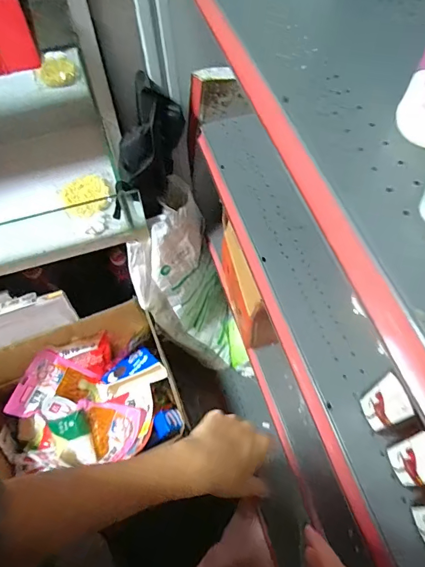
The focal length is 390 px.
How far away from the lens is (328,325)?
563 mm

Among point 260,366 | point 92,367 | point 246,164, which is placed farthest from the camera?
point 92,367

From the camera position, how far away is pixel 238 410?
1.222m

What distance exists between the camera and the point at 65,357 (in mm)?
1177

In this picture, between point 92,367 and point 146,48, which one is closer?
point 146,48

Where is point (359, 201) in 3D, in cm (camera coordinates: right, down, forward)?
(11.8, -6.5, 31.6)

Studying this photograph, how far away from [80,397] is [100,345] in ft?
0.534

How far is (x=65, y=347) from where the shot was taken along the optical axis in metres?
1.152

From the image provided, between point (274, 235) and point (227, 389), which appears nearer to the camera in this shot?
point (274, 235)

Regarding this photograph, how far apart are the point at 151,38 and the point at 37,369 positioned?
0.903m

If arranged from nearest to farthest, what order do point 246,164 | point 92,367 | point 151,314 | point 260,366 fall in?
point 246,164
point 260,366
point 151,314
point 92,367

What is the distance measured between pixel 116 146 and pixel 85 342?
0.578 m

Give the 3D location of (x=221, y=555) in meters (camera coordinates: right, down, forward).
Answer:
(0.026, 0.809, 1.172)

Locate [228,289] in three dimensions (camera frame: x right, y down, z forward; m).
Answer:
(0.038, 0.013, 0.925)

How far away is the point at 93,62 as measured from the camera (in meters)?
0.773

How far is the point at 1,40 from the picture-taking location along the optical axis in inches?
26.05

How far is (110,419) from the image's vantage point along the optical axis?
1129mm

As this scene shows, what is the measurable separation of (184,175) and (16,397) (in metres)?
0.777

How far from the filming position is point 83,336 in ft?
3.771

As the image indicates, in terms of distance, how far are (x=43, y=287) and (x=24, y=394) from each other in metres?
0.312

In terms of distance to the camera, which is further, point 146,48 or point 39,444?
point 39,444

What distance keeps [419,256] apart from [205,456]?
27.7cm

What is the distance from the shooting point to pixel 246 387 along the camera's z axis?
1.218m
